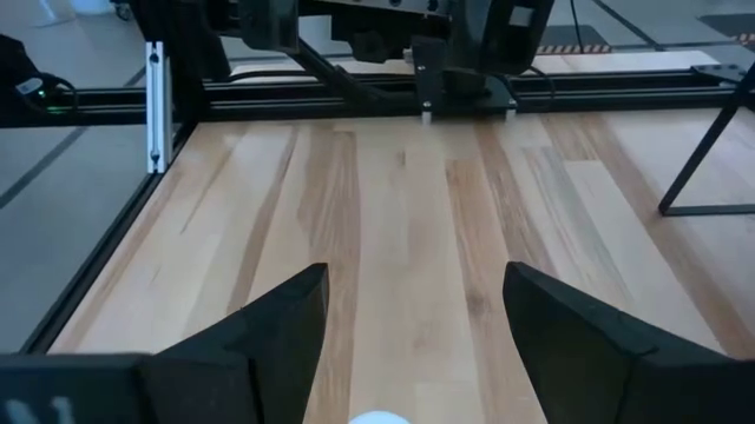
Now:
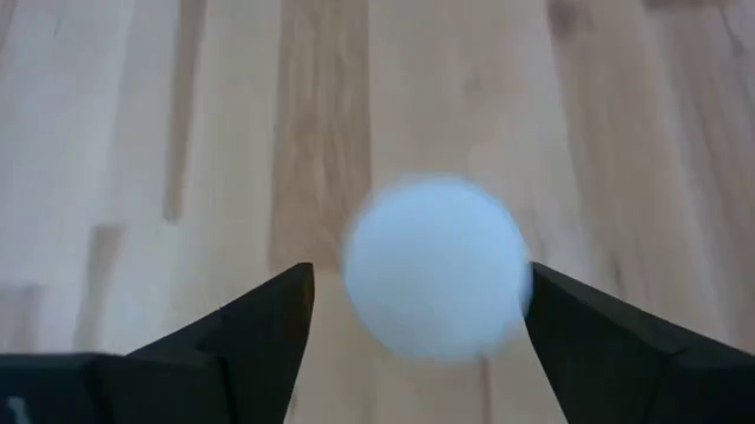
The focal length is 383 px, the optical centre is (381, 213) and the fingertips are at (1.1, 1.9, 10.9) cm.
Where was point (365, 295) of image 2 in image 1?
out of view
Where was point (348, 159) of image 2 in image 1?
[336, 385]
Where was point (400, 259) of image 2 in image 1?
out of view
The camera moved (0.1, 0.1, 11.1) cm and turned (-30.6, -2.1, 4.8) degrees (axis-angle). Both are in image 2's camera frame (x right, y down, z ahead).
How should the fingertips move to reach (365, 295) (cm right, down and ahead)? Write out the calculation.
Same point in image 1: out of view, so can't triangulate
Depth by eye ~ 9.3 cm
Right of the camera = (x - centre x) * depth / focal length = (365 - 381) * 9.3 / 383 = -0.4 cm
Down from the camera = (y - centre y) * depth / focal length = (295 - 213) * 9.3 / 383 = 2.0 cm
From the fingertips = (right, down, depth) - fingertips = (-0.4, 2.0, 9.3) - (1.1, 1.9, 10.9) = (-1.5, 0.1, -1.6) cm
Between the fingers? yes
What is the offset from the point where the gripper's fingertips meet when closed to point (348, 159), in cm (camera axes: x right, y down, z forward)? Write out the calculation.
Same point in image 1: (336, 385)
Lens distortion: small, but the shift is too small to rely on once the turn is undone
Depth by eye ~ 17.3 cm
Right of the camera = (x - centre x) * depth / focal length = (348 - 381) * 17.3 / 383 = -1.5 cm
Down from the camera = (y - centre y) * depth / focal length = (159 - 213) * 17.3 / 383 = -2.4 cm
From the fingertips = (right, down, depth) - fingertips = (-1.5, -2.4, 17.3) - (1.1, 1.9, 10.9) = (-2.6, -4.3, 6.4) cm
Between the fingers? no
